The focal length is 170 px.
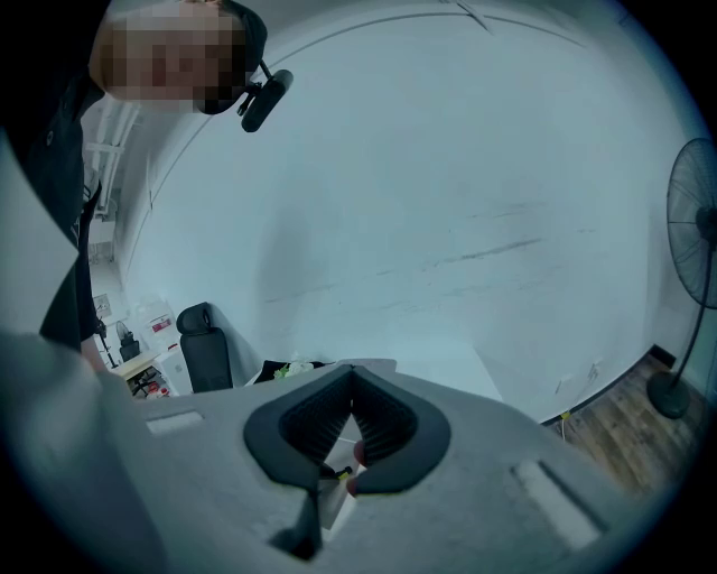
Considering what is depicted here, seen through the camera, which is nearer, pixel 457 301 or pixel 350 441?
pixel 350 441

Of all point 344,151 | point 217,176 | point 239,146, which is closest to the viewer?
point 344,151

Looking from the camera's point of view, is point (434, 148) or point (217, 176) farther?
point (217, 176)

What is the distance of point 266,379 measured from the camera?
618 millimetres

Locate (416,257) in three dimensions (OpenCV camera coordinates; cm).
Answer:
(18.0, -7.7, 47.3)

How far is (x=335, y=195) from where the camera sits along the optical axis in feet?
1.60

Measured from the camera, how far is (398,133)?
0.39 meters

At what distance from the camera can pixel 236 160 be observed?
0.54 metres

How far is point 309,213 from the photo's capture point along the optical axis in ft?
1.71

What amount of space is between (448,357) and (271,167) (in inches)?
36.01

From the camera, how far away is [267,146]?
0.50 meters

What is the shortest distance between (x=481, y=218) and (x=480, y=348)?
1.370 ft

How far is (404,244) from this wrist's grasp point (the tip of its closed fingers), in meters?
0.43

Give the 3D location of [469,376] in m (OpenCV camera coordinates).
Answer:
(0.326, 0.261, 0.388)

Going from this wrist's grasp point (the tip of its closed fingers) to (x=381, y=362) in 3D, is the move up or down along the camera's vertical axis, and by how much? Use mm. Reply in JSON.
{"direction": "down", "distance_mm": 174}

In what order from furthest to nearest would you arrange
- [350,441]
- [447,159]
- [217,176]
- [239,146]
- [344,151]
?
[217,176] → [239,146] → [344,151] → [447,159] → [350,441]

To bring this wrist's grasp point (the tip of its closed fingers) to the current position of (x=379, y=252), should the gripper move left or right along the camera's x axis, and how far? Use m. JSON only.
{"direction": "right", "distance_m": 0.081}

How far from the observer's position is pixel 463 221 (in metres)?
0.41

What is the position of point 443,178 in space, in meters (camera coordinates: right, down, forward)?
(0.249, -0.295, 0.399)

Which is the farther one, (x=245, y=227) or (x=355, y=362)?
(x=245, y=227)

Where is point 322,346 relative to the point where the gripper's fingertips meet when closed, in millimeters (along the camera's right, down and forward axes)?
(-119, 195, 528)

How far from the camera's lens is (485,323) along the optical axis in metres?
0.46

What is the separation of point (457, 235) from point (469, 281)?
0.462ft

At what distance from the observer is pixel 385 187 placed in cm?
44.7

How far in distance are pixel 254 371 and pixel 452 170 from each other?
1247mm

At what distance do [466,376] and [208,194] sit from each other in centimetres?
126.3

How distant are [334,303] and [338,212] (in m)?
0.30
